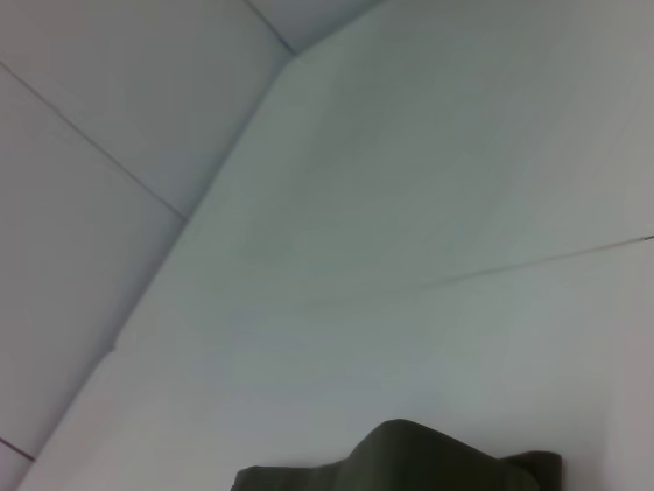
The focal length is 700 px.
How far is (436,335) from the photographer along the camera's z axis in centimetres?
46.8

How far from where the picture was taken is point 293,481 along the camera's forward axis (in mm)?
453

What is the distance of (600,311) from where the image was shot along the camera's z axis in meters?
0.39

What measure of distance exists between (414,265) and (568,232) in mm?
128

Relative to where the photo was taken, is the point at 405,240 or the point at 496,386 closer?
the point at 496,386

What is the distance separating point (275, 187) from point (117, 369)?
11.44 inches

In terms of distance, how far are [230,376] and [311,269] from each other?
0.12 meters

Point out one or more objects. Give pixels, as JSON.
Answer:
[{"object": "shirt", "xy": [402, 476]}]

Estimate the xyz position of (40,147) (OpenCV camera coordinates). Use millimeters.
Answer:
(-373, -127, 919)

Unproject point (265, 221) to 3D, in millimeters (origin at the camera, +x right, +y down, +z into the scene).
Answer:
(-72, -29, 826)

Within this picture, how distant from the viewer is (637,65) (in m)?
0.52

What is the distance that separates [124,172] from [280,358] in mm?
521

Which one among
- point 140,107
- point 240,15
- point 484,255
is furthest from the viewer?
point 240,15

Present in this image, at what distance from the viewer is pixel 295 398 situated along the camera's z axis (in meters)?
0.53

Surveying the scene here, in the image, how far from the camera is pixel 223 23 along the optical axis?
1.15 meters

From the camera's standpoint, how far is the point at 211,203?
1.01 metres

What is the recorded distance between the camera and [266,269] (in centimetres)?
73.3

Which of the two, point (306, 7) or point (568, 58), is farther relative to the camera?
point (306, 7)
